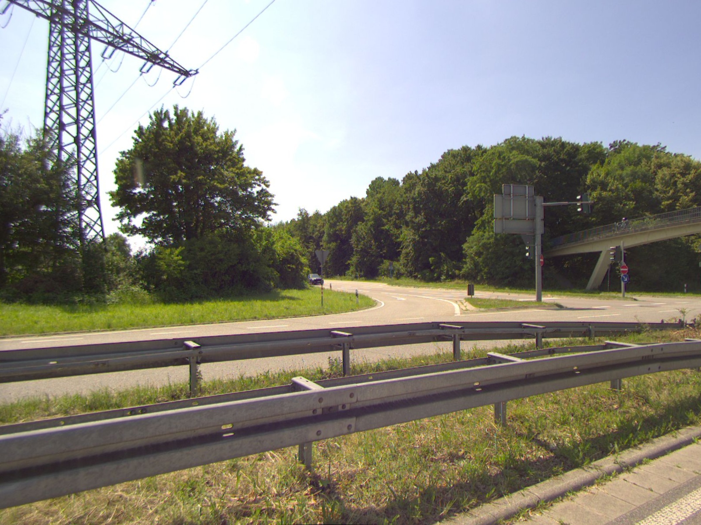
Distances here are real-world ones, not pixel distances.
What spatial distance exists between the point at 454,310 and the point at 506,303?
449 centimetres

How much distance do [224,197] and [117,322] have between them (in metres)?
16.0

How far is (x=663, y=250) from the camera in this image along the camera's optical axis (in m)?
50.1

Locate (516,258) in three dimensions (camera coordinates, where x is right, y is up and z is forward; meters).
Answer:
(19.76, 0.44, 52.46)

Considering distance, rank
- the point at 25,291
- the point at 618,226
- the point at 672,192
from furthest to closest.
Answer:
the point at 672,192, the point at 618,226, the point at 25,291

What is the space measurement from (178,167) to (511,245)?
40978 millimetres

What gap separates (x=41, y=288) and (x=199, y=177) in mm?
9593

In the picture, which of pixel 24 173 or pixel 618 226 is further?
pixel 618 226

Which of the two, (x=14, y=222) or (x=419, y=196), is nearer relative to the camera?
(x=14, y=222)

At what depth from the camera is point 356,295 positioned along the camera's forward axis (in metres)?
29.5

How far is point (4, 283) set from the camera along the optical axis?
1943 centimetres

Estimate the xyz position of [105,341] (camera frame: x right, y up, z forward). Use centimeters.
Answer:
(-565, -176, 969)

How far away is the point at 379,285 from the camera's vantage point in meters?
51.7

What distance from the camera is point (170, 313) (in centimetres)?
1608

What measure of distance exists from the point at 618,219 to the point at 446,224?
25752mm

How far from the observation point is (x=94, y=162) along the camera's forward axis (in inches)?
1072

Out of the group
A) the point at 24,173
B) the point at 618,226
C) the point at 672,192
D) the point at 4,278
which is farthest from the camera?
the point at 672,192

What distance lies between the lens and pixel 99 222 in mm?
27236

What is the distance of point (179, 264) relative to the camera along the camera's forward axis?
20888 millimetres

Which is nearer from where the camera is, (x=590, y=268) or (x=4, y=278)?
(x=4, y=278)

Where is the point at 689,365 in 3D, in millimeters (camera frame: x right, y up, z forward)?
(4540, -1331, 6002)

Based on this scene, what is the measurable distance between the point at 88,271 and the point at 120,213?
323 inches

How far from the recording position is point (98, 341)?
387 inches
